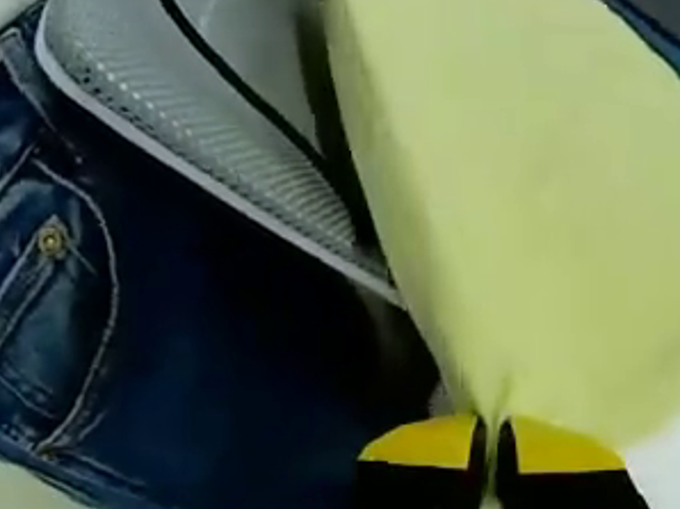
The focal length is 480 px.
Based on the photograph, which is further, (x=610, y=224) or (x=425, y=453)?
(x=610, y=224)

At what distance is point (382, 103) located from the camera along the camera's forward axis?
186 mm

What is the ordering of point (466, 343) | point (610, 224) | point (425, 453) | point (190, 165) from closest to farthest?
point (425, 453) < point (466, 343) < point (190, 165) < point (610, 224)

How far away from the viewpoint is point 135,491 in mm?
201

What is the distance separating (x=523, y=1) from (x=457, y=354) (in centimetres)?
26.1

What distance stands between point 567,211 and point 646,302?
51mm

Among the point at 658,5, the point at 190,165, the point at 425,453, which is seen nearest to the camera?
the point at 425,453

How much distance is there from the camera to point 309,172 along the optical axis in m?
0.196

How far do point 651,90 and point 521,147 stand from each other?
0.292ft

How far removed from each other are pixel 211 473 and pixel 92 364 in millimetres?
85

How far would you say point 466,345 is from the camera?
0.130 metres

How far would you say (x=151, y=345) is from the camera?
7.54 inches

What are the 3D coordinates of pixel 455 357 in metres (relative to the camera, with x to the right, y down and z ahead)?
(0.031, 0.029, 0.130)

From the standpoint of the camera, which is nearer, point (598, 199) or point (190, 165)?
point (190, 165)

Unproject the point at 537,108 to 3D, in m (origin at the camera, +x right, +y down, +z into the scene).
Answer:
(0.096, -0.072, 0.217)

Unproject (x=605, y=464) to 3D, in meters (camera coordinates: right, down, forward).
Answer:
(0.048, 0.043, 0.077)

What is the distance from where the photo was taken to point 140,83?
0.141 meters

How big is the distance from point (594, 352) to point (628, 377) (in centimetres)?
1.6

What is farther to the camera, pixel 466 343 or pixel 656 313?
pixel 656 313

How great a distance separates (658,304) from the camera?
15.4 centimetres

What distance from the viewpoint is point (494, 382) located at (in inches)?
4.79

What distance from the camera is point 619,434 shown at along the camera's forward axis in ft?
0.462

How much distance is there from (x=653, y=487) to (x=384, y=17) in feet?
0.808
